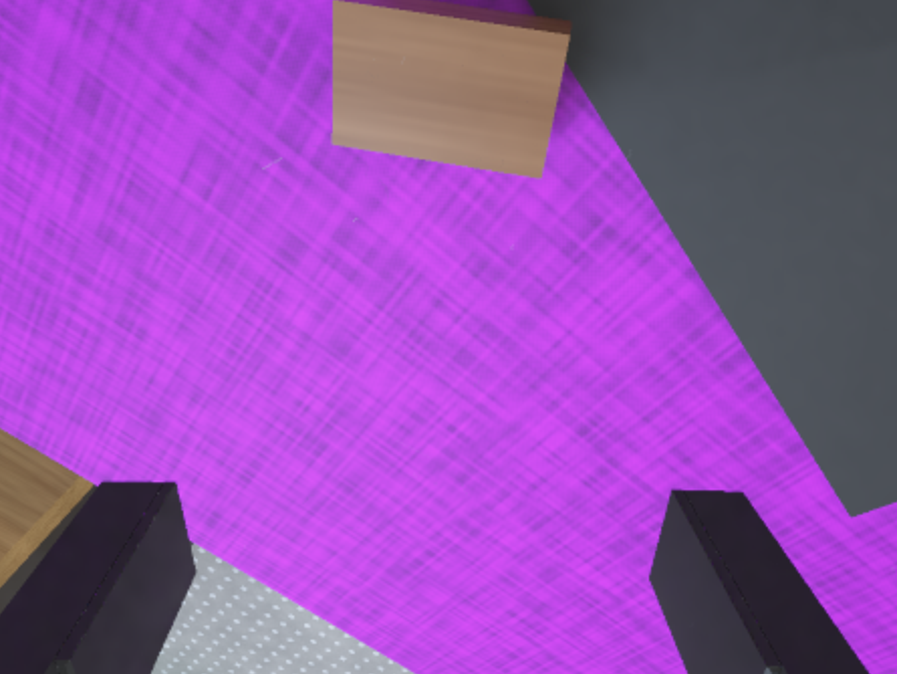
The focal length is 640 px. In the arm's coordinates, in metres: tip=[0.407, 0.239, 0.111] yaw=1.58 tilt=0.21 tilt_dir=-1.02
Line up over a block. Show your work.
Block: pixel (446, 81)
Spot straight below the gripper: (506, 227)
Gap right in the image ≈ -0.018 m
Gap up in the image ≈ 0.053 m
Image right, in the arm's axes = (cos(yaw), sin(yaw)) = (cos(1.58), sin(1.58)) = (-0.009, 1.000)
Image up, in the arm's axes = (-sin(yaw), cos(yaw)) = (-1.000, -0.009)
Move = gap right × image right + gap up × image up = -0.018 × (-0.009, 1.000) + 0.053 × (-1.000, -0.009) = (-0.053, -0.018) m
Target = tip + move = (0.407, 0.239) + (-0.053, -0.018) = (0.354, 0.221) m
Length of the move = √((-0.053)² + (-0.018)²) = 0.056 m
Lined up before the move (within 0.02 m)? 0.056 ≥ 0.02, so no
